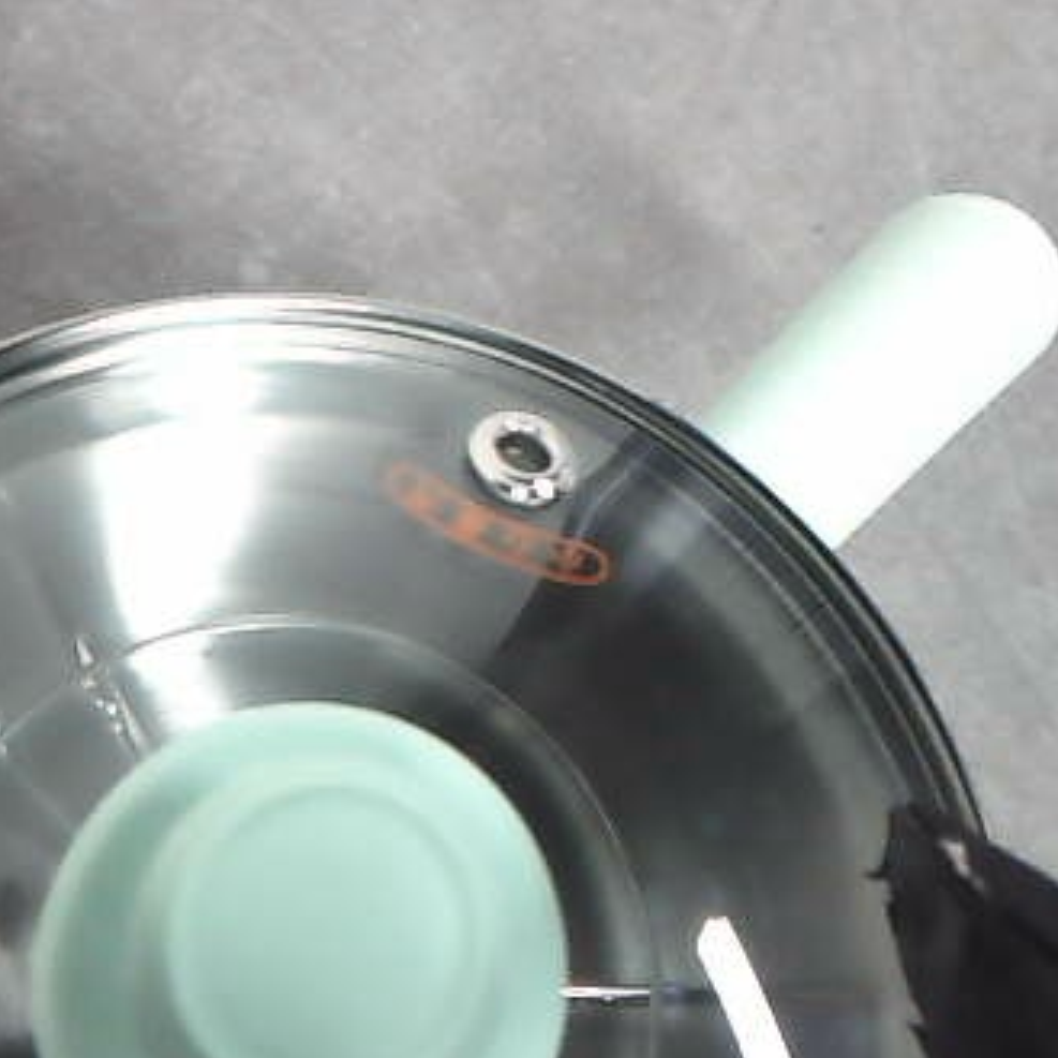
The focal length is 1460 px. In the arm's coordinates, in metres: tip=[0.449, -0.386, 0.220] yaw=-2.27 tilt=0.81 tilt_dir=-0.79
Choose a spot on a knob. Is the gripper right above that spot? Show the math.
Knob: at (300, 972)
Where the gripper would land: (425, 863)
Offset right in the image: about -0.010 m
Offset up in the image: about -0.008 m
Image right, in the arm's axes = (cos(yaw), sin(yaw)) = (cos(-2.27), sin(-2.27)) = (-0.644, -0.765)
Image up, in the arm's axes = (-sin(yaw), cos(yaw)) = (0.765, -0.644)
Move = offset right * image right + offset up * image up = -0.010 * (-0.644, -0.765) + (-0.008) * (0.765, -0.644) = (0.000, 0.013) m
Goal = tip + move = (0.449, -0.386) + (0.000, 0.013) = (0.449, -0.373) m
Length of the move = sqrt(0.000^2 + 0.013^2) = 0.013 m
Lined up (within 0.02 m)? 0.013 < 0.02, so yes
